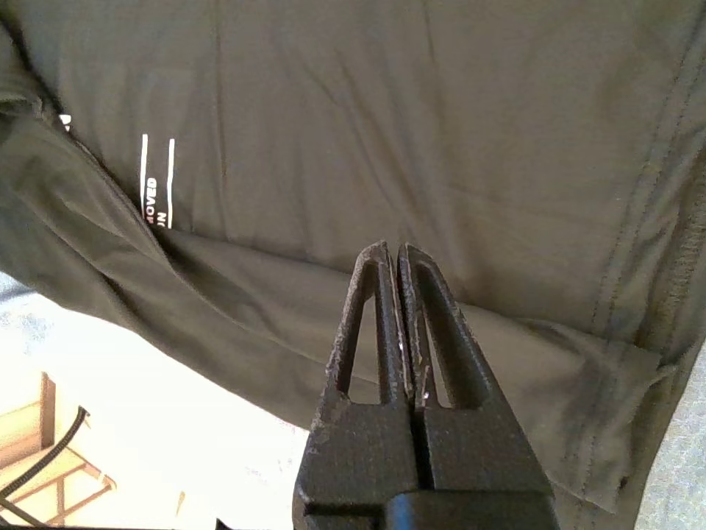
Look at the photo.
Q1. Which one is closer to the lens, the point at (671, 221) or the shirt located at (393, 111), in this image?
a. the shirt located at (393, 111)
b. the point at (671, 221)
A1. b

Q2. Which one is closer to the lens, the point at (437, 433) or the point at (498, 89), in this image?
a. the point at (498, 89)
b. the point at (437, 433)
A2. b

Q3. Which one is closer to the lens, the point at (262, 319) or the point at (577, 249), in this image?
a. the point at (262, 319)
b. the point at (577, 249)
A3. b

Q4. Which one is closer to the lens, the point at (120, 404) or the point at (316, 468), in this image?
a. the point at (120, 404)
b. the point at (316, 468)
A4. b

